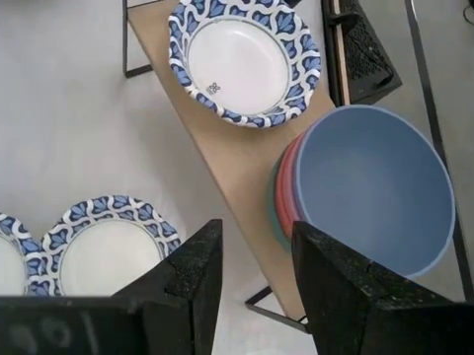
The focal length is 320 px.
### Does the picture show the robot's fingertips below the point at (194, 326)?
No.

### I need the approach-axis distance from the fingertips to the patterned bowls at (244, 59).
12.4 inches ahead.

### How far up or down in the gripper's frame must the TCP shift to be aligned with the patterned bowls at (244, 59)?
Move the gripper 2.2 inches up.

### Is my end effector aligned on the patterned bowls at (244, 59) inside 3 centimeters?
No.

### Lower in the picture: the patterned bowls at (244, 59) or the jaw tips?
The jaw tips are lower in the picture.

